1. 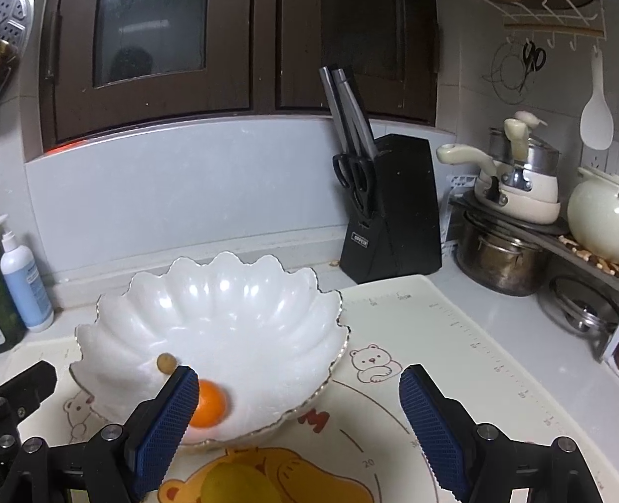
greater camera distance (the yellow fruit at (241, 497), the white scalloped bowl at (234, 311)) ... the white scalloped bowl
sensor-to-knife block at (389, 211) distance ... 422 mm
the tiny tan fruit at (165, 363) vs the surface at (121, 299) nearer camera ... the tiny tan fruit at (165, 363)
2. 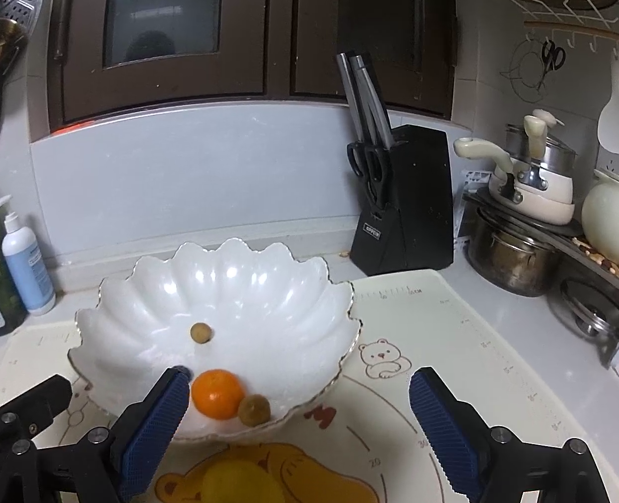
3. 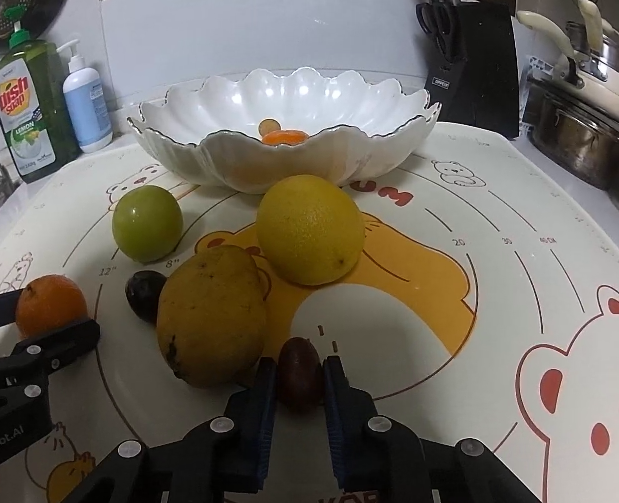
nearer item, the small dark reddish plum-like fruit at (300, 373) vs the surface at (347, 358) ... the small dark reddish plum-like fruit at (300, 373)
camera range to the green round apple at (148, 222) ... 162 mm
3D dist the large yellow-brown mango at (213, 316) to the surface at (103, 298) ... 103 mm
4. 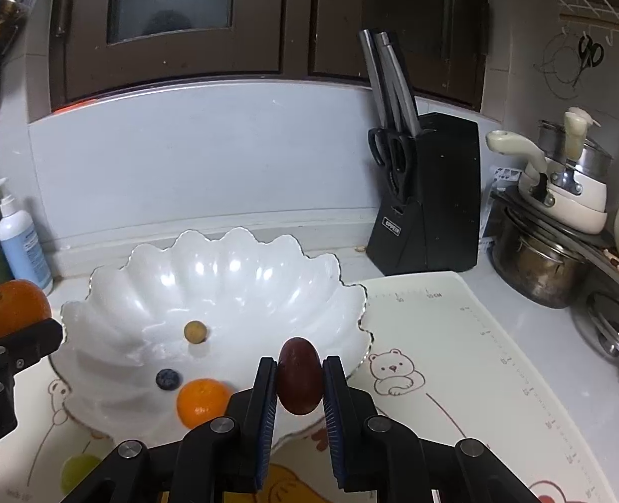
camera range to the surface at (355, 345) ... 229 mm
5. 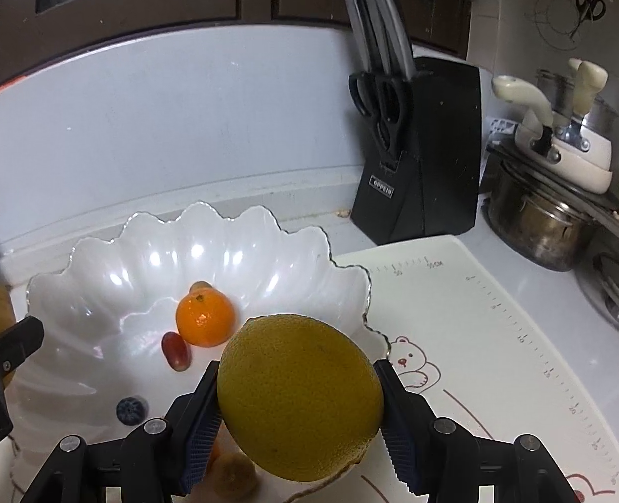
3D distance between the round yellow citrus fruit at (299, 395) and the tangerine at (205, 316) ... 154 mm
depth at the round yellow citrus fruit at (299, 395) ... 76 mm
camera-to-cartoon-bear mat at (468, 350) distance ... 244 mm
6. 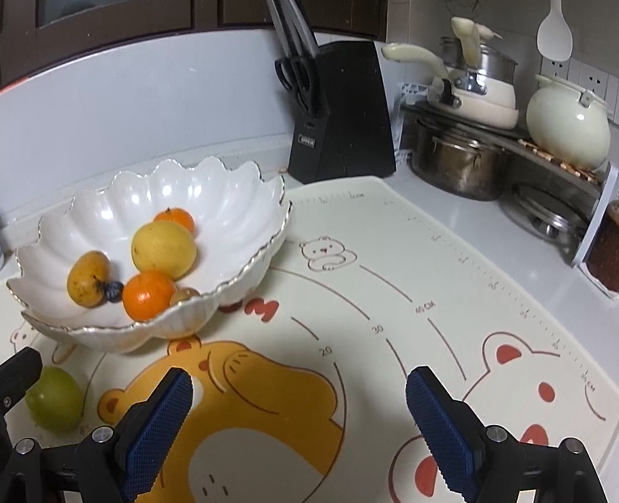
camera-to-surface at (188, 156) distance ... 438 mm
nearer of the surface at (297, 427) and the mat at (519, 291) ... the surface at (297, 427)
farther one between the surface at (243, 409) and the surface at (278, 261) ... the surface at (278, 261)
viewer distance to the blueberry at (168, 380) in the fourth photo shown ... 226 mm
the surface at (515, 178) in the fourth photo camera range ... 458 mm
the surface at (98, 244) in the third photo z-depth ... 198 mm
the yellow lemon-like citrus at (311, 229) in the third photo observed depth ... 138 mm
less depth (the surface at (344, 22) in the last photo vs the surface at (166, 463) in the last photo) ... the surface at (166, 463) in the last photo
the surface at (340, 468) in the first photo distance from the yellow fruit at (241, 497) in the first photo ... 99 mm
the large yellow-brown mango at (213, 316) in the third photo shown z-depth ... 107 mm
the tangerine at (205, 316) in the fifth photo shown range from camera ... 212 mm
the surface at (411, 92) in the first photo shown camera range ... 563 mm
